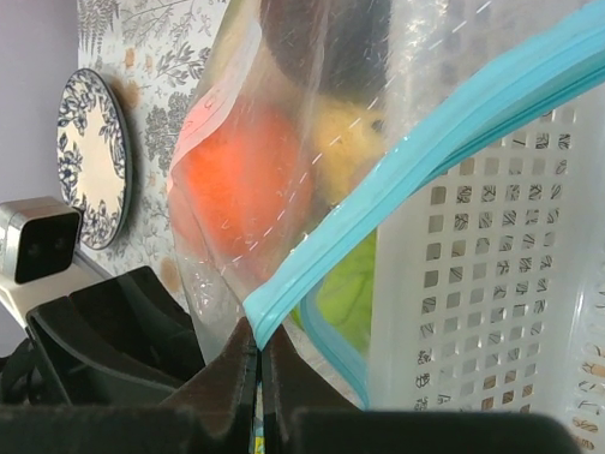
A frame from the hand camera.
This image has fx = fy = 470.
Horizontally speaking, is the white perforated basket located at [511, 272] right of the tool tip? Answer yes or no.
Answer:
yes
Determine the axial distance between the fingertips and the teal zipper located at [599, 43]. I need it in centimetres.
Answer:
2.6
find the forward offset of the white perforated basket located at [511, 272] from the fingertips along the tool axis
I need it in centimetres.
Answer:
4.7
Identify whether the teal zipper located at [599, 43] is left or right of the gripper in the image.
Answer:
right
